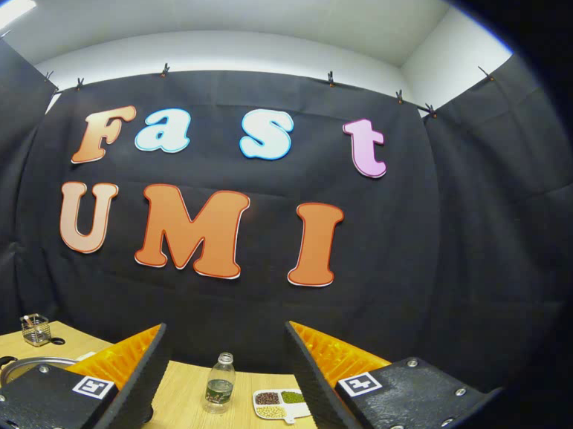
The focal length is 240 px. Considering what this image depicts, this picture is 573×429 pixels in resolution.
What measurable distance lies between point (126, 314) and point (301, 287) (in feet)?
1.976

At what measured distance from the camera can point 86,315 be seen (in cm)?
55.1

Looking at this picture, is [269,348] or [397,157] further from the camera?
[397,157]

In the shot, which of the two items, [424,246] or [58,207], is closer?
[58,207]

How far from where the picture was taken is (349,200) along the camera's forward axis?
0.831 meters

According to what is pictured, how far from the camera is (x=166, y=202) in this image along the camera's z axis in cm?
68.7

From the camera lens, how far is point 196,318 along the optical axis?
664mm

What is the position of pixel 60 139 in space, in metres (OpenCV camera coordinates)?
(-0.901, -0.385, 0.606)

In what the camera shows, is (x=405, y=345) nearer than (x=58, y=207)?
No

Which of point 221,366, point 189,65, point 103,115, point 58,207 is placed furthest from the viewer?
point 189,65

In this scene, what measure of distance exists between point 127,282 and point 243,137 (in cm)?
69.5

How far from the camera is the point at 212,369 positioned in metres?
0.370

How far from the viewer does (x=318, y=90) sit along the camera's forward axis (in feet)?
2.987

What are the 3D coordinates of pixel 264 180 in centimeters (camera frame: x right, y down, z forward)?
(-7.1, -12.7, 78.3)

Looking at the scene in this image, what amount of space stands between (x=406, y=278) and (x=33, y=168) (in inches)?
63.49

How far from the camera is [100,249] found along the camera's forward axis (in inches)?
24.10

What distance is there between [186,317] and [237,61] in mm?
1326

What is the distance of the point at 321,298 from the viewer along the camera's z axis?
75.2 cm

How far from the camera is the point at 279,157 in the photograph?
80.8cm

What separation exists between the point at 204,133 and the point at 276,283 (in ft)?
2.094

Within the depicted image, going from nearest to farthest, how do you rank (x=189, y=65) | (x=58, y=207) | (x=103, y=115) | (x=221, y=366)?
(x=221, y=366), (x=58, y=207), (x=103, y=115), (x=189, y=65)

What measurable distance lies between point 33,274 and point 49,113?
0.894 m

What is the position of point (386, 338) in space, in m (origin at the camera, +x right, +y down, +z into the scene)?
(0.425, 0.523, 0.755)
